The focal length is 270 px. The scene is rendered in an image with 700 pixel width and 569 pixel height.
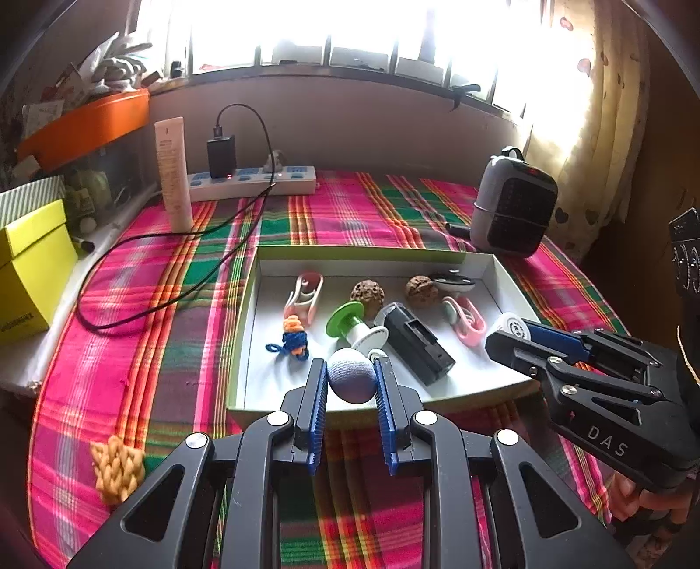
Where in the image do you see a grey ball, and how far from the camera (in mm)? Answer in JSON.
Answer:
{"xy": [352, 380], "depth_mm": 106}

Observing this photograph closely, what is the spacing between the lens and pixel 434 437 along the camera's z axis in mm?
68

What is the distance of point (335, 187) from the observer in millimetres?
426

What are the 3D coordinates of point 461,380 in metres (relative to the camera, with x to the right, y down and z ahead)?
(0.086, 0.064, 0.188)

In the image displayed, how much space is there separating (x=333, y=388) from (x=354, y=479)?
7.3 centimetres

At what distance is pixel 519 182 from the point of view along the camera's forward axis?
10.05 inches

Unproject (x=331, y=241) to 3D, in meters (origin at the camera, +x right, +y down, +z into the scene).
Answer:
(-0.021, -0.063, 0.300)

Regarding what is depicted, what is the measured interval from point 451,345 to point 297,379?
0.127 meters

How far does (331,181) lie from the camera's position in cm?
44.8

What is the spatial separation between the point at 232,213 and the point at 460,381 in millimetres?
337

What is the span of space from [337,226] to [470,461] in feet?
0.974

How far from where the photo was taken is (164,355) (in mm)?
172

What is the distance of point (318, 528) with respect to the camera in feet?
0.355

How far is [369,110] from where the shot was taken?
1.507ft

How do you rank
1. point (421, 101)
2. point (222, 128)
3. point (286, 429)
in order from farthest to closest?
point (421, 101)
point (222, 128)
point (286, 429)

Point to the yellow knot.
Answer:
(117,468)

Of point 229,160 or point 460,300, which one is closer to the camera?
point 460,300

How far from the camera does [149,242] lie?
27.1 cm

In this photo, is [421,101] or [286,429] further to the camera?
[421,101]
